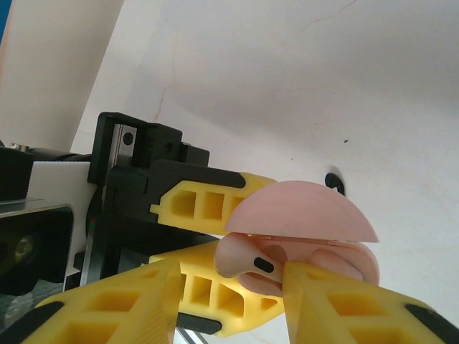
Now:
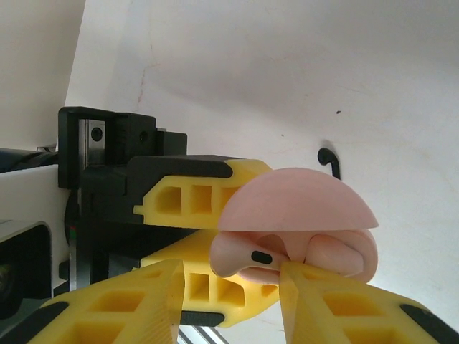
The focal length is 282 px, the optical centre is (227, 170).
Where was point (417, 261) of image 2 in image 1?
[415, 286]
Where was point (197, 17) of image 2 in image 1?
[219, 47]
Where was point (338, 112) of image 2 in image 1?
[345, 141]
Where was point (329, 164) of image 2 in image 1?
[335, 188]
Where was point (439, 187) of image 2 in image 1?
[437, 216]
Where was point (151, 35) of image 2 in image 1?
[174, 59]
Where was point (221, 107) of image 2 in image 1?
[235, 129]
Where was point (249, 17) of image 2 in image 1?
[268, 51]
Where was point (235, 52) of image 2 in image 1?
[253, 81]
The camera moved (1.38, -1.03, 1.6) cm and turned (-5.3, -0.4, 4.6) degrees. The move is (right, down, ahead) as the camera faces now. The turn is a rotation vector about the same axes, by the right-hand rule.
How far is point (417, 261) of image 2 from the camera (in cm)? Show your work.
Match in image 1: (415, 286)
Lens distortion: small
With the camera's turn undone = (415, 286) rotated by (5.3, 0.4, -4.6) degrees = (420, 242)
Disparity in y = 242 − 261 = -19 px
Pixels from centre = 242 − 170 = 72 px
Depth = (focal length × move down − pixels from centre × move ahead) ÷ disparity = (282 × (-1.03) − 72 × 1.6) ÷ (-19) = (-290.46 − 115.2) ÷ (-19) = -405.66 ÷ (-19) = 21.4 cm
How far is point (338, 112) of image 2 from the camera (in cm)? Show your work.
Match in image 1: (345, 141)
Lens distortion: small
With the camera's turn undone = (345, 141) rotated by (5.3, 0.4, -4.6) degrees = (345, 105)
Disparity in x = 345 − 338 = 7 px, too small to triangulate
Depth ≈ 24.2 cm
